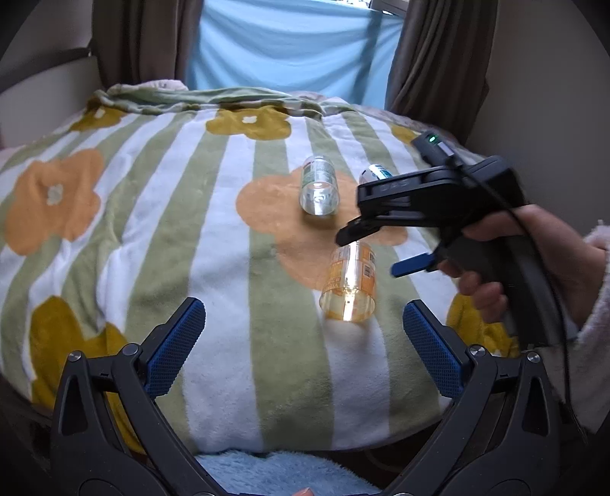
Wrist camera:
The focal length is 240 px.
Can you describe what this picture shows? A hand holds a black gripper device over a bed with a green-and-white striped, flower-patterned blanket, where a few clear cylindrical containers sit, with a window and dark curtains behind.
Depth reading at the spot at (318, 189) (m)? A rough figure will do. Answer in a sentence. The depth of the spot at (318, 189) is 0.38 metres.
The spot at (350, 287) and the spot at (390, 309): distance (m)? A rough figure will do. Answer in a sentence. The estimated distance from the spot at (390, 309) to the spot at (350, 287) is 0.10 metres.
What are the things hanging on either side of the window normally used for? Curtains are normally used to block light and give privacy.
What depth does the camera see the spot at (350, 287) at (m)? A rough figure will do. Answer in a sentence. The estimated depth of the spot at (350, 287) from the camera is 0.23 metres.
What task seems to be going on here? Someone seems to be using a hand-held gripper to pick up or move clear containers on a bed.
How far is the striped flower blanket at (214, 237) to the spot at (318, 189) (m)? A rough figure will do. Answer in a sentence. Taking depth into account, the striped flower blanket at (214, 237) and the spot at (318, 189) are 0.18 metres apart.
